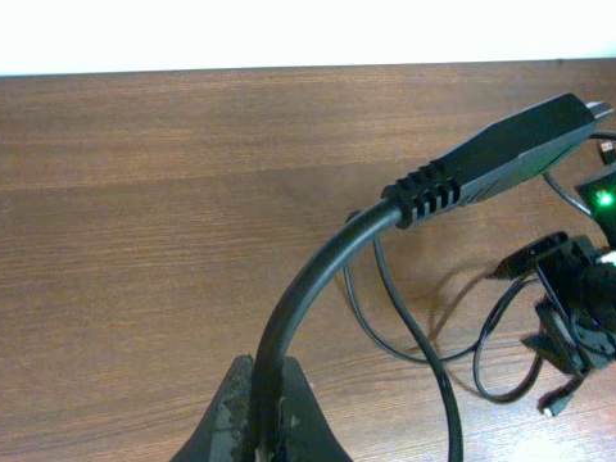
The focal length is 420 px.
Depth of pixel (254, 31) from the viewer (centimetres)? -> around 49.2cm
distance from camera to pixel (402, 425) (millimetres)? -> around 469mm
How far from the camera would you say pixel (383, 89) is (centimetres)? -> around 59.2cm
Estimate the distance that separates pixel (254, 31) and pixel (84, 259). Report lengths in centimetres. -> around 32.9cm
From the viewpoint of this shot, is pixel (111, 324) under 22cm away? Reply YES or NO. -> NO
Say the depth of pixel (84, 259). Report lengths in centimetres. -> around 43.3cm
